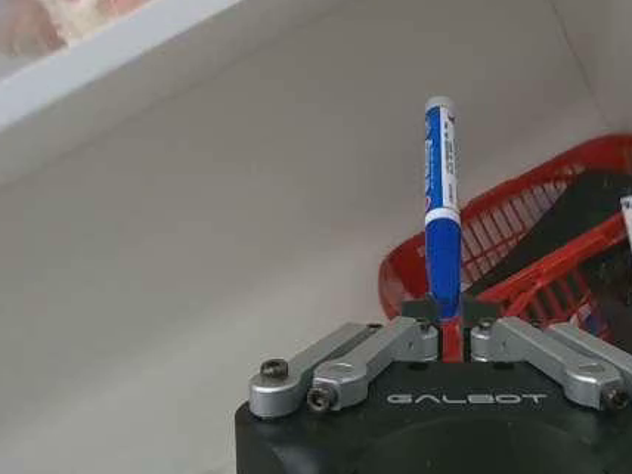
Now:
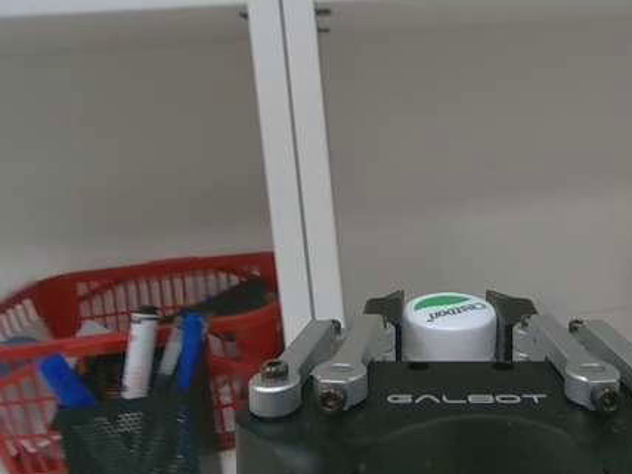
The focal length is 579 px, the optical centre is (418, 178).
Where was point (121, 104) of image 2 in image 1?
[385, 52]
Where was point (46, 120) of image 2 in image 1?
[320, 99]
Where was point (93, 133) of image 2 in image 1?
[369, 94]
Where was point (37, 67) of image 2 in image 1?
[292, 47]
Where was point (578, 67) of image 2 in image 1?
out of view
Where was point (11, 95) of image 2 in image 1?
[278, 87]
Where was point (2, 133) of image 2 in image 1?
[284, 130]
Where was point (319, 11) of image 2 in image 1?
out of view
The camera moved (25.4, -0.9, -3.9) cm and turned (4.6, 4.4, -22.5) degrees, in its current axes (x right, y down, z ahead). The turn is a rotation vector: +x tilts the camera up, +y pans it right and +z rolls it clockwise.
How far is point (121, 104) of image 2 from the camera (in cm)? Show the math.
Match in image 1: (385, 52)
Lens distortion: small
With the camera's turn undone = (385, 52) rotated by (-4.6, -4.4, 22.5) degrees = (383, 87)
Shift in x = 383 - 121 = 262 px
Pixels from centre = 383 - 418 = -35 px
Depth = (focal length * move right - pixels from centre * move ahead) / shift = (579 * 25.4 - (-35) * (-3.9)) / 262 = (14706.6 - 136.5) / 262 = 14570.1 / 262 = 55.6 cm
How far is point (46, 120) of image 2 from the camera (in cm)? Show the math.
Match in image 1: (320, 99)
Lens distortion: small
With the camera's turn undone = (320, 99) rotated by (-4.6, -4.4, 22.5) degrees = (305, 104)
Shift in x = 305 - 46 = 259 px
Pixels from centre = 305 - 418 = -113 px
Depth = (focal length * move right - pixels from centre * move ahead) / shift = (579 * 25.4 - (-113) * (-3.9)) / 259 = (14706.6 - 440.7) / 259 = 14265.9 / 259 = 55.1 cm
